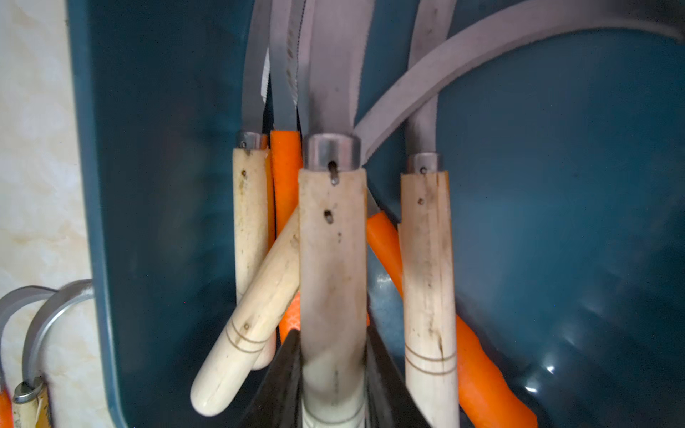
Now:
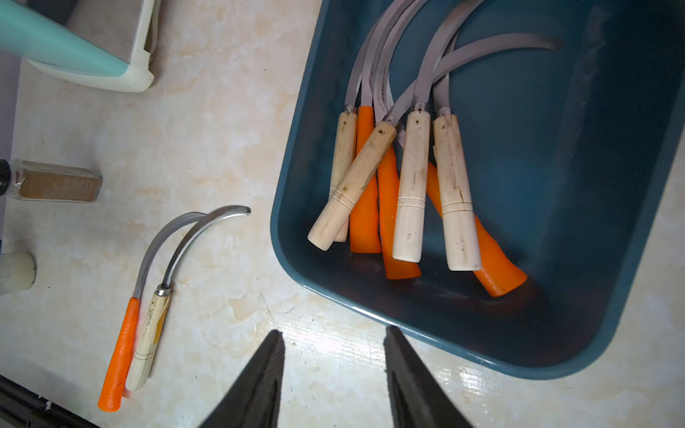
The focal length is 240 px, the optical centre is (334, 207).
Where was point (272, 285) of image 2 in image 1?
hidden
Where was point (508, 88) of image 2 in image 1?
[557, 100]
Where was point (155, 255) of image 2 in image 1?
[3, 339]
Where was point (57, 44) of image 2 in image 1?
out of view
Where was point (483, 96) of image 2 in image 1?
[508, 115]
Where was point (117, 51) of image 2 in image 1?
out of view
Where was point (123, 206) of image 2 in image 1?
out of view
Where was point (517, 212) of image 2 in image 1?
[531, 311]
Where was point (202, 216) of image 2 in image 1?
[49, 294]
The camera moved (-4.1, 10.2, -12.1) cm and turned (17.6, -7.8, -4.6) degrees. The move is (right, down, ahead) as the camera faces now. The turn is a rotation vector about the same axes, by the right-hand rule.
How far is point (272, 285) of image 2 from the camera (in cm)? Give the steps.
Same point in image 1: hidden, so can't triangulate
Depth ~ 29.5 cm
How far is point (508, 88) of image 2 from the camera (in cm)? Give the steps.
Same point in image 1: (557, 100)
Lens distortion: small, but non-square pixels can throw off triangulation
Depth ~ 22.9 cm
